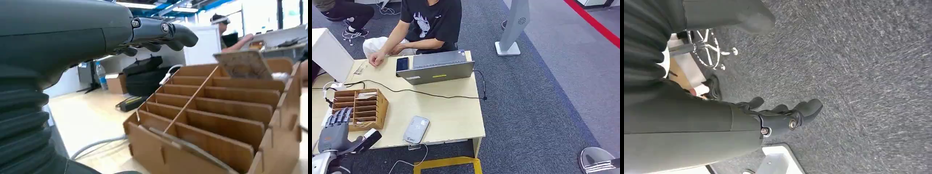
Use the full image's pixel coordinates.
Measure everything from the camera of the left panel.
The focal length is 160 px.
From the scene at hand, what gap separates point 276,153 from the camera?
0.158 meters

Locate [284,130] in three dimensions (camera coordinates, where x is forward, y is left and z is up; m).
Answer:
(0.173, -0.146, -0.047)

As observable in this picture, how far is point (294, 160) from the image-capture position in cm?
21.1

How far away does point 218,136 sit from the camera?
16.6 centimetres

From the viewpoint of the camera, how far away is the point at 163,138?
0.204 meters

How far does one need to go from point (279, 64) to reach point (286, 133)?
0.306 feet

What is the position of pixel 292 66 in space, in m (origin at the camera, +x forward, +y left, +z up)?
(0.201, -0.180, 0.028)

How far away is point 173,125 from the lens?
21.3 centimetres

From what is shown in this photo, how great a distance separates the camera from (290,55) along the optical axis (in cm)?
185.7

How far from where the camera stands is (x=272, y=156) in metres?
0.152

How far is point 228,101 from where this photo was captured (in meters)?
0.202

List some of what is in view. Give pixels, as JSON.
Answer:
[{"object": "rack", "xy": [218, 122]}, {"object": "card", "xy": [243, 65]}]

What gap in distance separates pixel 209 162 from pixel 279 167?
0.300 ft
